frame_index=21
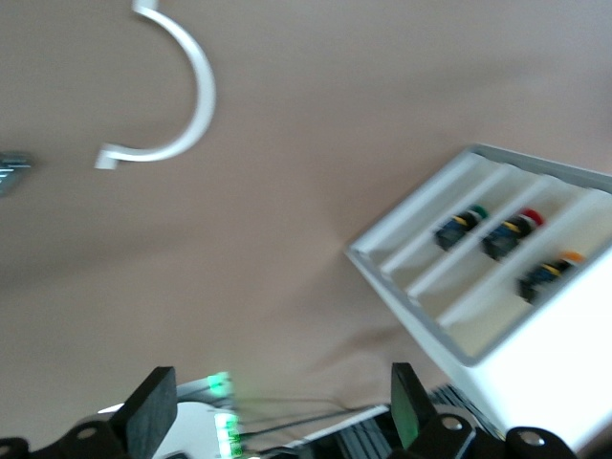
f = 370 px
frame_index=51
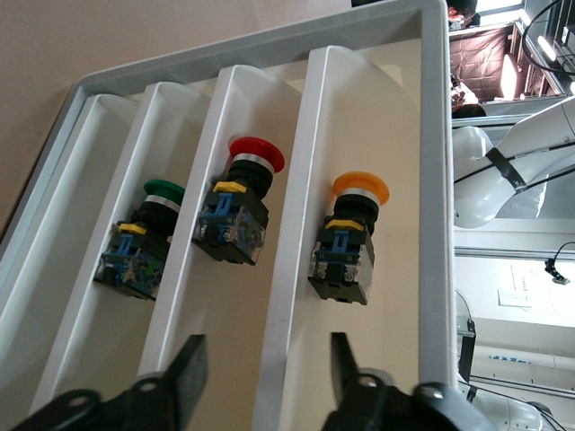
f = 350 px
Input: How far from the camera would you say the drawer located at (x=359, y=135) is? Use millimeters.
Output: 232
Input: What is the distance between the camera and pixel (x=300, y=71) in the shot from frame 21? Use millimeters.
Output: 468
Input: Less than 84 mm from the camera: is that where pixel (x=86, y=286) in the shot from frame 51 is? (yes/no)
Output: no
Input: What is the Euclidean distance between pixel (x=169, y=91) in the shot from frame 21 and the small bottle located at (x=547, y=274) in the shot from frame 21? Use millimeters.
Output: 491
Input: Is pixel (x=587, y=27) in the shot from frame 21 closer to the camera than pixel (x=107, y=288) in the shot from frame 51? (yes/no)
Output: no
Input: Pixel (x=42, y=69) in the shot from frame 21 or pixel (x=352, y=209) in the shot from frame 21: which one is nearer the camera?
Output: pixel (x=42, y=69) in the shot from frame 21
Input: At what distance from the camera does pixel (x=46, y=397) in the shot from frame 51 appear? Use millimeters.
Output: 184
